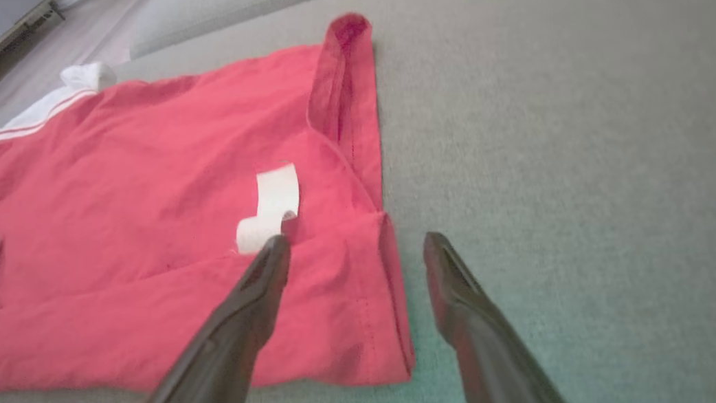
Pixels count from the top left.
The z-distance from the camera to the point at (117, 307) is 174mm.
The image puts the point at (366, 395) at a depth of 139mm.
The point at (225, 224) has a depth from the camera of 191mm.
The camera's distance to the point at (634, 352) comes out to 123mm.
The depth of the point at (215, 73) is 291mm.
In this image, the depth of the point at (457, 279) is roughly 87mm.
